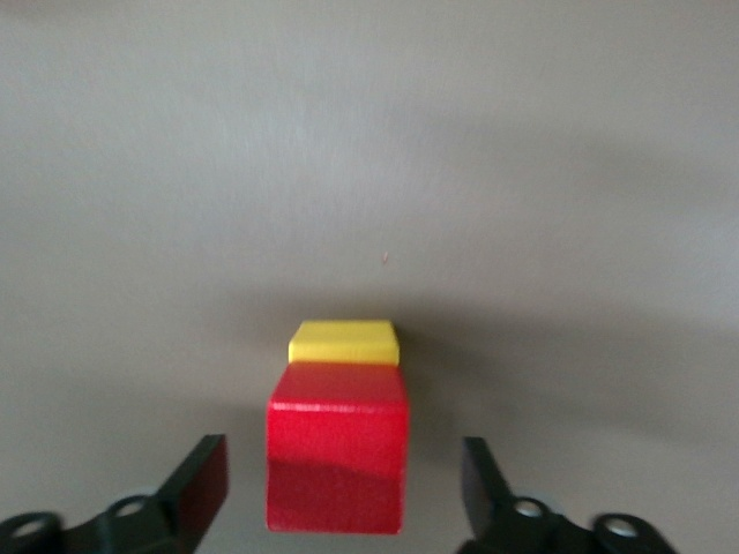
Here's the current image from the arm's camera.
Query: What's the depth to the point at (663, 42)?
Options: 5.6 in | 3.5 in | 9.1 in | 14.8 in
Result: 9.1 in
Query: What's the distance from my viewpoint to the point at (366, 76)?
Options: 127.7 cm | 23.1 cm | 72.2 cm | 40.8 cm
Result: 23.1 cm
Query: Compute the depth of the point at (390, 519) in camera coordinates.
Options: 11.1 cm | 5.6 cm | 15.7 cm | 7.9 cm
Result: 15.7 cm
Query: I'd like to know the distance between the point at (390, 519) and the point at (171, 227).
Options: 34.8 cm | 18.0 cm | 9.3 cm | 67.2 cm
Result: 18.0 cm
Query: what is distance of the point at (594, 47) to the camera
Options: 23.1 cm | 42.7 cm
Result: 23.1 cm
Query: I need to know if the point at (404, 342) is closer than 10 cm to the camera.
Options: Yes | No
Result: No
